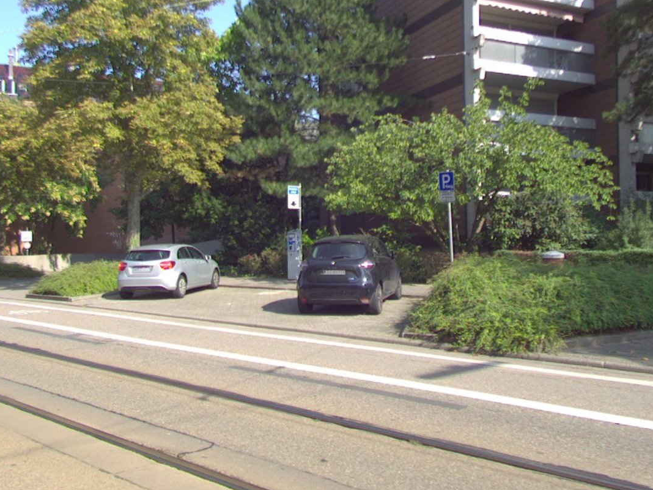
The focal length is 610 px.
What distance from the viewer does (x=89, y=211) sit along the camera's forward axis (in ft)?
152

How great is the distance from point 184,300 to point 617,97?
658 inches

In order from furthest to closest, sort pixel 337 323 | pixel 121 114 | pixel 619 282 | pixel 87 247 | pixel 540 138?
1. pixel 87 247
2. pixel 121 114
3. pixel 540 138
4. pixel 337 323
5. pixel 619 282

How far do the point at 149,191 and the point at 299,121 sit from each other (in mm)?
5955

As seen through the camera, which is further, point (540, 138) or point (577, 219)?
point (577, 219)

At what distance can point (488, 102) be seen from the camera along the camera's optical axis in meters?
18.7

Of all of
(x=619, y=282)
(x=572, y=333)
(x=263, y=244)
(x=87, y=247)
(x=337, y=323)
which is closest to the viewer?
(x=572, y=333)

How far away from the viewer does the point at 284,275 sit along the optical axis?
2270cm

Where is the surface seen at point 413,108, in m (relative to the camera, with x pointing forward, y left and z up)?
(23.99, -3.40, 5.22)

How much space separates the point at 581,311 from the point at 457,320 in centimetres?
169

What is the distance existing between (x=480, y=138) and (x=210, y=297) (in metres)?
8.86

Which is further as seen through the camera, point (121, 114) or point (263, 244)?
point (263, 244)

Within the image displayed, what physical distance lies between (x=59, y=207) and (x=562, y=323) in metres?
39.9

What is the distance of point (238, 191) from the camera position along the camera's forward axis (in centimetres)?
2439

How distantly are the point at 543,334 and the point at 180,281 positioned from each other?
10.7 meters

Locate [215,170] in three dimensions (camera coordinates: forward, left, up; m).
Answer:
(21.19, 3.89, 2.53)

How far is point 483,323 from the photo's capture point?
867cm

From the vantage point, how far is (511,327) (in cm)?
849

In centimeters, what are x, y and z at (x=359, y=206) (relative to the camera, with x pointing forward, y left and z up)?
(1773, -95, 109)

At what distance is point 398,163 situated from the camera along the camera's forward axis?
729 inches

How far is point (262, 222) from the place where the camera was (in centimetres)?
2323

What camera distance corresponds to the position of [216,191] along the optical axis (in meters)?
24.2

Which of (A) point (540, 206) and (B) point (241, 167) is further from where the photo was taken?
(B) point (241, 167)
